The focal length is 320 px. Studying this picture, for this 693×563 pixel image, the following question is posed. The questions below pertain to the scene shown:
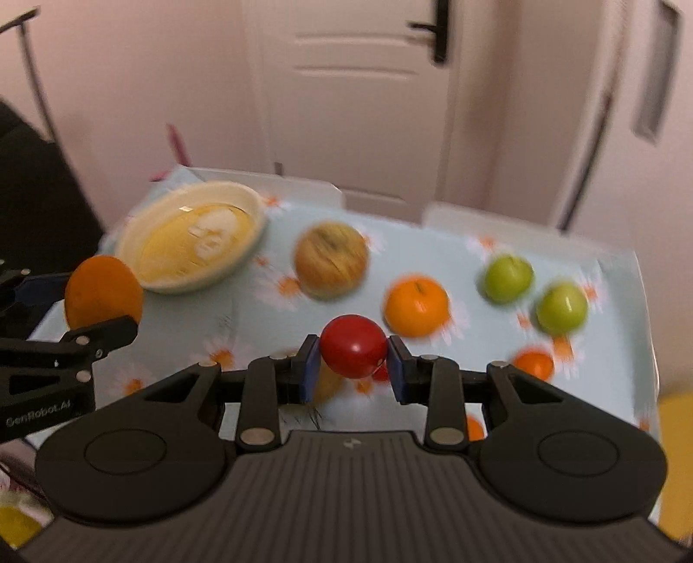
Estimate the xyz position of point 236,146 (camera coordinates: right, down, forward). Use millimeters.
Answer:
(-476, -501, 1235)

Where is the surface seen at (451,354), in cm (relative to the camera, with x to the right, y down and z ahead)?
(9.0, 7.8, 26.9)

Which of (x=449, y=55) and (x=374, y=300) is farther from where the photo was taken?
(x=449, y=55)

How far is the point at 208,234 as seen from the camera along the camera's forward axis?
1.264ft

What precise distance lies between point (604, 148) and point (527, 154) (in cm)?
31.3

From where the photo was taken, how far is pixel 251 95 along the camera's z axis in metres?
1.206

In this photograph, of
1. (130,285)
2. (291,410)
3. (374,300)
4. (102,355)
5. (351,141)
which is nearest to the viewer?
(102,355)

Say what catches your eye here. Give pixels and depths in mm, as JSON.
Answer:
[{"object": "russet apple", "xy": [331, 259], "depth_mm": 279}, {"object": "smaller orange", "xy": [417, 306], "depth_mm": 261}, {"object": "small red fruit", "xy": [353, 347], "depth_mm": 127}]

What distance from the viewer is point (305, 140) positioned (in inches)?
52.71

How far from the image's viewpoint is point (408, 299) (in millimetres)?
265

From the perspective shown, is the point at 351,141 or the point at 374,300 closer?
the point at 374,300

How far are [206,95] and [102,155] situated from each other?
0.476 meters

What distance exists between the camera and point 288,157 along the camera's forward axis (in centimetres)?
142.4

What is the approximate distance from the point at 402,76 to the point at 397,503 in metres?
1.223

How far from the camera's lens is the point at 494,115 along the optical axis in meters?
0.989

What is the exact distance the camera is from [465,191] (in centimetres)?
125.5

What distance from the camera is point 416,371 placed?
10.0cm

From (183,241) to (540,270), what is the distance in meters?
0.443
